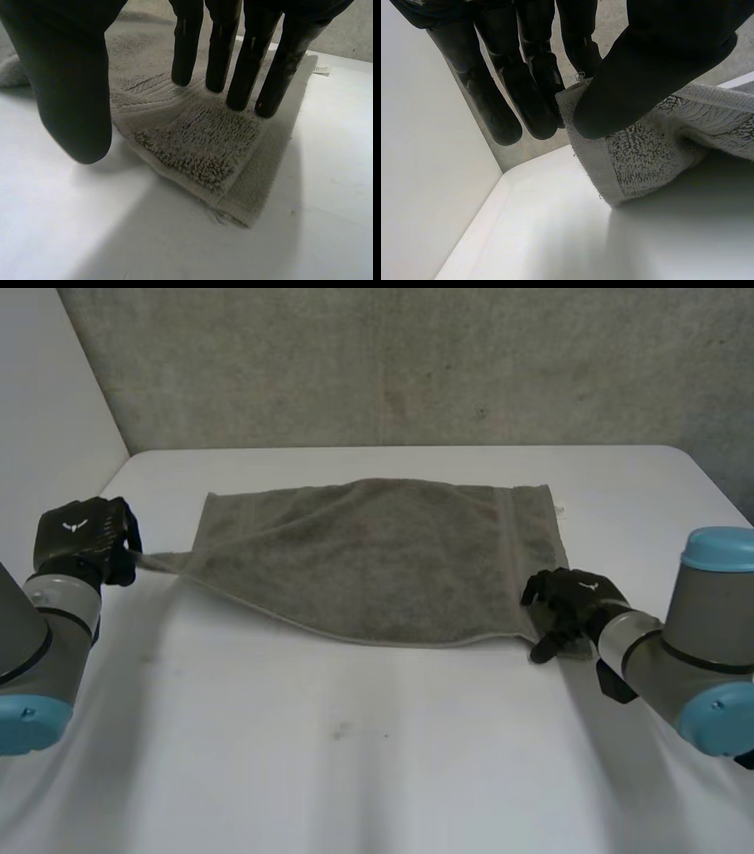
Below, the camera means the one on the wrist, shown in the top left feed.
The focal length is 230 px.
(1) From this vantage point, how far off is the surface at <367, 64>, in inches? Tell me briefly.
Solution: The camera is separated from the surface at <367, 64> by 19.1 in.
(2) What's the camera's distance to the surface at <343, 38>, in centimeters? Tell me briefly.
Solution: The surface at <343, 38> has a depth from the camera of 50.1 cm.
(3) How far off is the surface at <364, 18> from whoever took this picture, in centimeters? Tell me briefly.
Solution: The estimated depth of the surface at <364, 18> from the camera is 47.4 cm.
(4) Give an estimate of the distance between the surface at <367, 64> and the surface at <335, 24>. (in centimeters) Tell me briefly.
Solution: The real-world distance between the surface at <367, 64> and the surface at <335, 24> is approximately 11.0 cm.
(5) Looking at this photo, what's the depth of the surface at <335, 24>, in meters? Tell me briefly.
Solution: In this image, the depth of the surface at <335, 24> is roughly 0.497 m.
